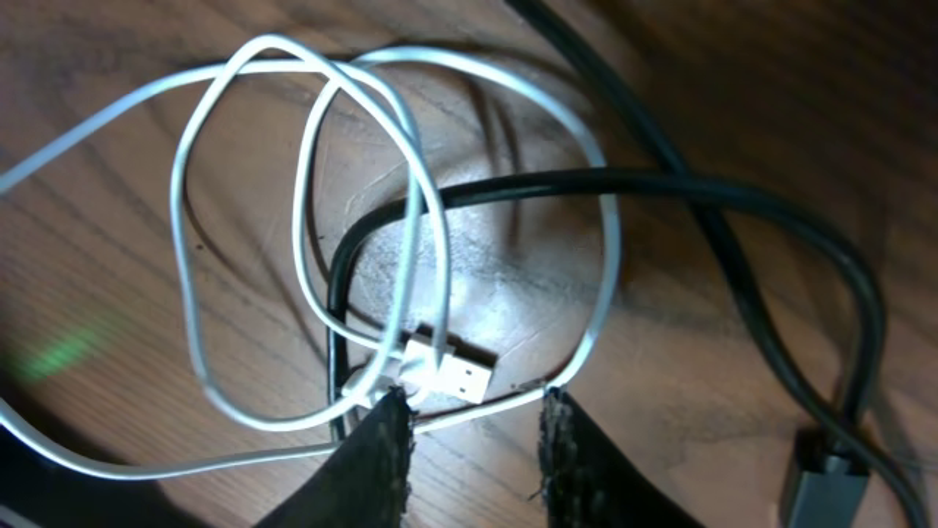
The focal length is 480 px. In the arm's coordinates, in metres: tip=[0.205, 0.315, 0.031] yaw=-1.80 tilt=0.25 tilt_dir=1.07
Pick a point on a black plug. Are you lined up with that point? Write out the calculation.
Black plug: at (828, 477)
Where the gripper would land: (501, 334)
Gap right in the picture ≈ 0.083 m
Gap up in the picture ≈ -0.023 m
Picture right, in the arm's axes = (cos(yaw), sin(yaw)) = (cos(-1.80), sin(-1.80)) = (-0.227, -0.974)
Picture up, in the arm's axes = (-sin(yaw), cos(yaw)) = (0.974, -0.227)
Move = gap right · picture right + gap up · picture up = 0.083 · (-0.227, -0.974) + (-0.023) · (0.974, -0.227) = (-0.041, -0.076) m
Target = tip + move = (0.205, 0.315) + (-0.041, -0.076) = (0.164, 0.239) m
Distance to move = √((-0.041)² + (-0.076)²) = 0.086 m
Lined up (within 0.02 m)? 0.086 ≥ 0.02, so no
